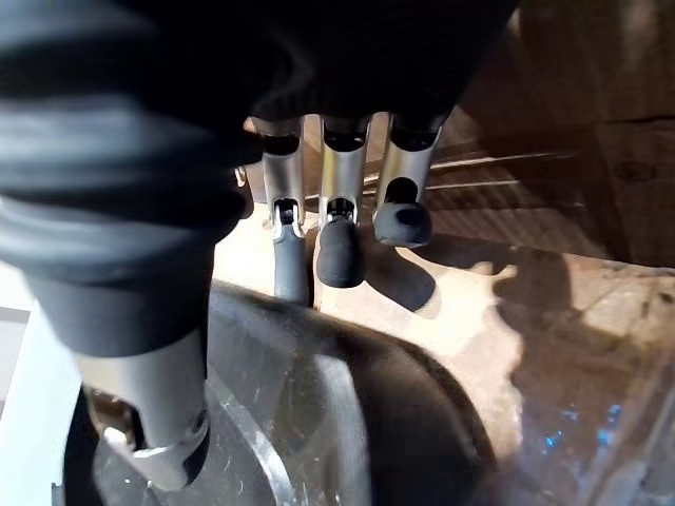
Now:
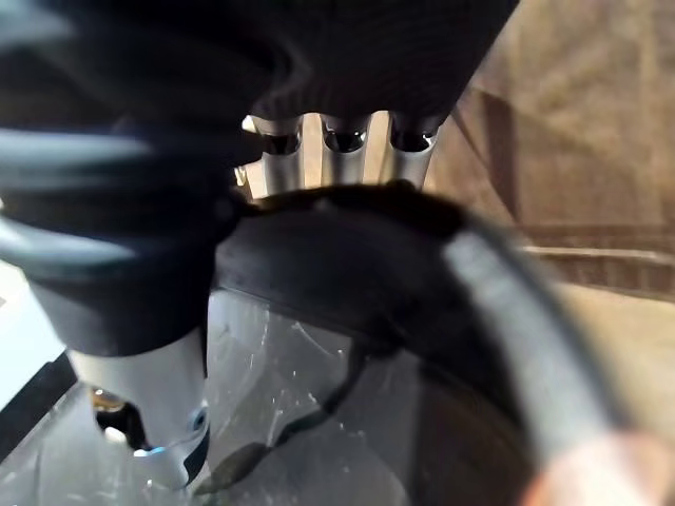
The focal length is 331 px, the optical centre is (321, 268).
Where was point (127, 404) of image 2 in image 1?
on the gripper
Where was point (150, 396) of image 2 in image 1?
on the gripper
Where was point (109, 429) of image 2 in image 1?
on the gripper
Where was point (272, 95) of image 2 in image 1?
on the gripper
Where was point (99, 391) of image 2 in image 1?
on the gripper
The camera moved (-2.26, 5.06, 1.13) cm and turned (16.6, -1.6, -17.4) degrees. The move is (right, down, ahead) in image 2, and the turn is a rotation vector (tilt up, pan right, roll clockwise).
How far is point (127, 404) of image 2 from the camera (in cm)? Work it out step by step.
Same point in image 1: it moves with the camera, so can't triangulate
Depth by eye ~ 9.3 cm
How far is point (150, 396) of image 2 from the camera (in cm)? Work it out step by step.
Same point in image 1: it moves with the camera, so can't triangulate
Depth by eye ~ 9.4 cm
